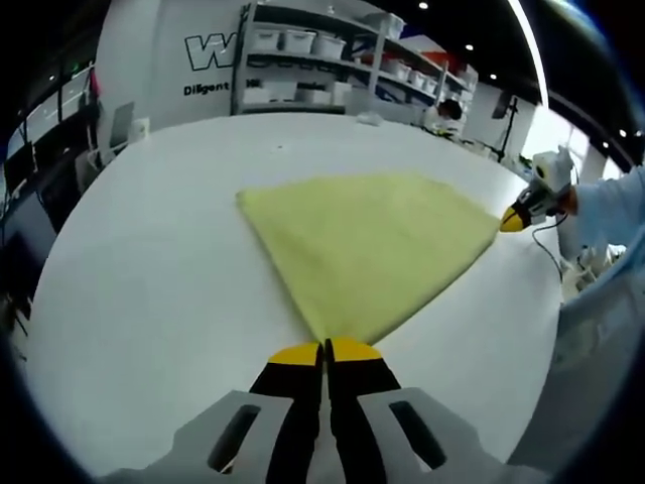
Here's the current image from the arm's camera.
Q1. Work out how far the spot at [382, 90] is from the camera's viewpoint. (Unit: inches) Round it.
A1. It's 108 in away.

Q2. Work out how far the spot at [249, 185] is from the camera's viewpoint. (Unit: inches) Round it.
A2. It's 11 in away.

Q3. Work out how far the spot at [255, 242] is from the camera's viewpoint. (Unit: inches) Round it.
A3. It's 8 in away.

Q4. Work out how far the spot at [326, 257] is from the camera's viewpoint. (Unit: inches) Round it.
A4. It's 7 in away.

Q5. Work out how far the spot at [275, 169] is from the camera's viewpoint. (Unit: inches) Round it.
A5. It's 13 in away.

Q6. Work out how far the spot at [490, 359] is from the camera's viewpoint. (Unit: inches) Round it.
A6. It's 5 in away.

